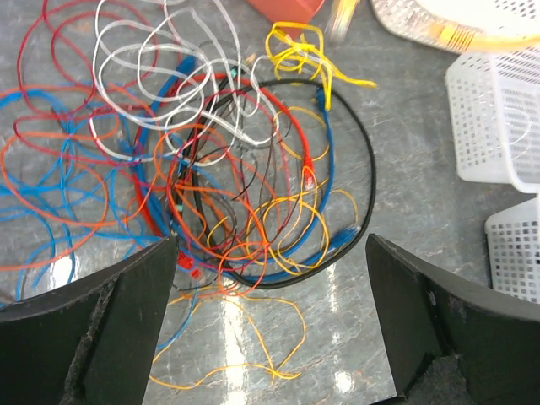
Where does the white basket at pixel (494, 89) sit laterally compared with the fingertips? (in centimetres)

right: 29.6

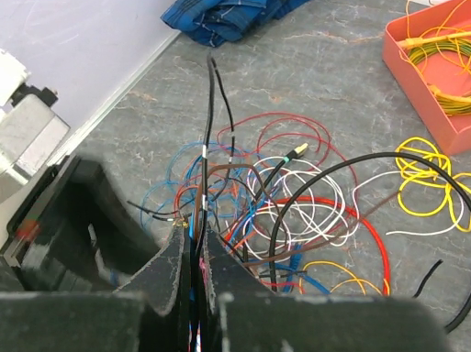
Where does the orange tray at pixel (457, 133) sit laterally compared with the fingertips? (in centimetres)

right: 30.0

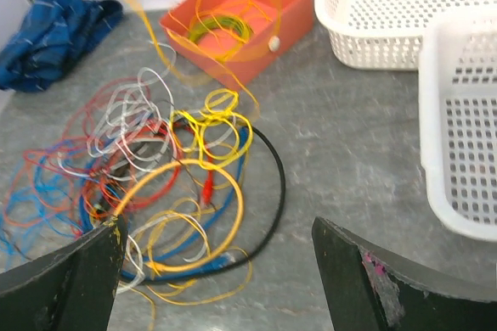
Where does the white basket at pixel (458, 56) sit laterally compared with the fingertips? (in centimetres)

right: 28.2

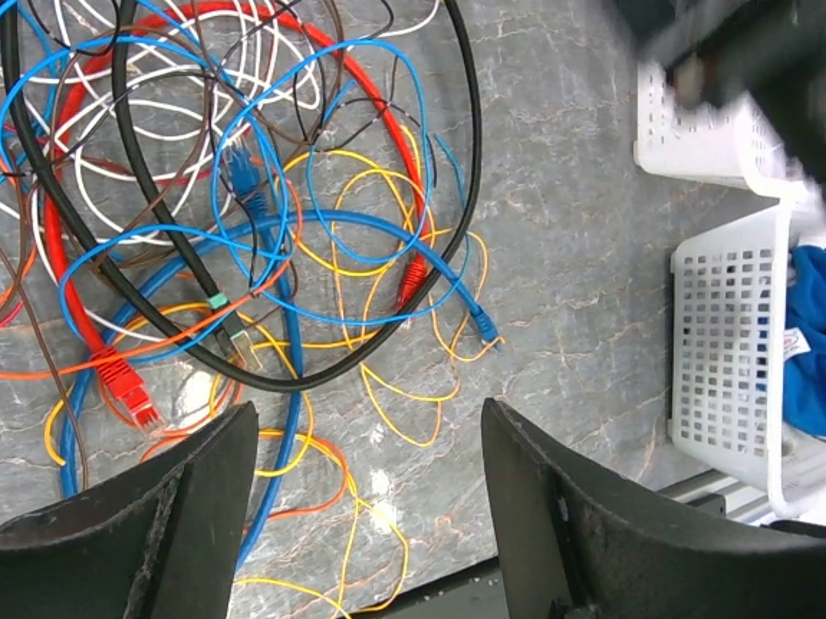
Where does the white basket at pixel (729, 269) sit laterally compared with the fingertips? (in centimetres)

right: 29.0

